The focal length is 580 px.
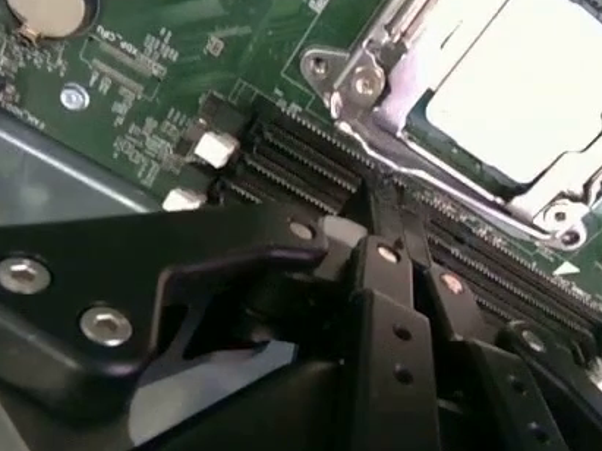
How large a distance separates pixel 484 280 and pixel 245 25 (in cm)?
10.6

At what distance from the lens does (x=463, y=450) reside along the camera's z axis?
81 mm

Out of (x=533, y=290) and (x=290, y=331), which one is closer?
(x=290, y=331)

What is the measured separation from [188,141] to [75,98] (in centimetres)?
3.3

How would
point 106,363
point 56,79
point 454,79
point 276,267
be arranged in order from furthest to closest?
point 56,79 → point 454,79 → point 276,267 → point 106,363

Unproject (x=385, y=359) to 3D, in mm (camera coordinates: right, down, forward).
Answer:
(12, 19, 82)

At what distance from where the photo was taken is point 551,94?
0.478ft

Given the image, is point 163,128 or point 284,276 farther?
point 163,128

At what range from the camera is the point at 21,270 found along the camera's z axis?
0.074m

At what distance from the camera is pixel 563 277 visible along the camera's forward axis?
18.4cm

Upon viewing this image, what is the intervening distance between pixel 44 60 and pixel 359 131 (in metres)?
0.088

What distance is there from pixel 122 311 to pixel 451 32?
0.351 feet

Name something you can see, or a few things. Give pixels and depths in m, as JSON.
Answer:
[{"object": "cpu cover", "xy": [368, 78], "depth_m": 0.151}]

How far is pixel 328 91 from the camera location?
6.24 inches

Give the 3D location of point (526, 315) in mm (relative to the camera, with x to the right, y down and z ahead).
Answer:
(77, 31, 192)

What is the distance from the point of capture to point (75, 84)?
0.548 feet

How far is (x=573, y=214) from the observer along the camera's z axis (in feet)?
0.542

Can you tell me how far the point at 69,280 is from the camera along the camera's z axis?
2.98 inches
